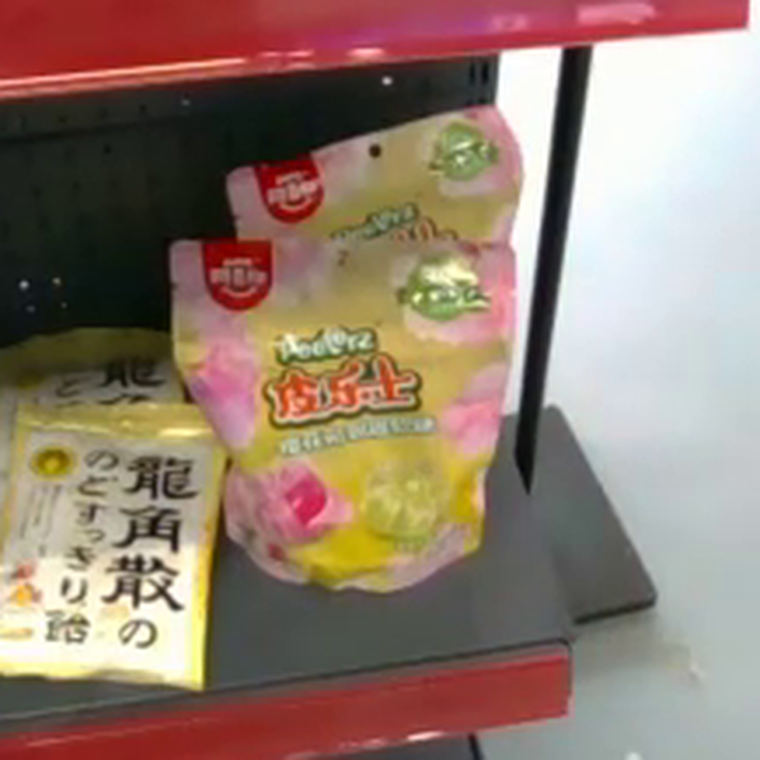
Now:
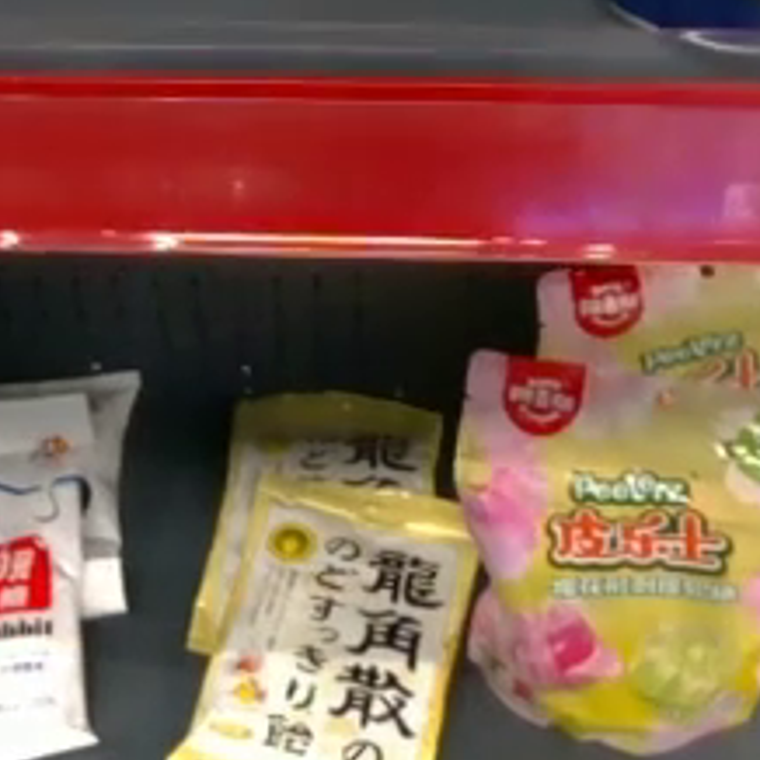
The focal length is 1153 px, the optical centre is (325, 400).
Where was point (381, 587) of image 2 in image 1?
[141, 487]
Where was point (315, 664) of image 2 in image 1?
[85, 561]
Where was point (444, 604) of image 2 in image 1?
[200, 493]
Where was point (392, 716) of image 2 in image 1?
[161, 594]
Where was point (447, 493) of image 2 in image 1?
[198, 400]
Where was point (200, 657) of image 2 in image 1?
out of view
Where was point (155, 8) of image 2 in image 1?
out of view
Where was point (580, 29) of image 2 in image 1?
out of view
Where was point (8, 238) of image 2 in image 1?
out of view
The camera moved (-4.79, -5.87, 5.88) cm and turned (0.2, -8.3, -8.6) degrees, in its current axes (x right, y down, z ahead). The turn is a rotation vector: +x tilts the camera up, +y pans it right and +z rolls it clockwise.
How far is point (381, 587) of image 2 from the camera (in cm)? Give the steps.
In image 1: (141, 487)
Lens distortion: small
Corrected for the turn = (141, 487) rotated by (-0.2, 8.3, 8.6) degrees = (298, 474)
Shift in y = 474 - 587 = -113 px
Pixels from centre = 474 - 400 = 74 px
Depth = (focal length * move down - pixels from centre * move ahead) / shift = (1153 * (-5.87) - 74 * 5.88) / (-113) = (-6768.11 - 435.12) / (-113) = -7203.23 / (-113) = 63.7 cm
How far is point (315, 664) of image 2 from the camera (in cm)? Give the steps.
In image 1: (85, 561)
Lens distortion: small
Corrected for the turn = (85, 561) rotated by (-0.2, 8.3, 8.6) degrees = (234, 537)
Shift in y = 537 - 664 = -127 px
Pixels from centre = 537 - 400 = 137 px
Depth = (focal length * move down - pixels from centre * move ahead) / shift = (1153 * (-5.87) - 137 * 5.88) / (-127) = (-6768.11 - 805.56) / (-127) = -7573.67 / (-127) = 59.6 cm
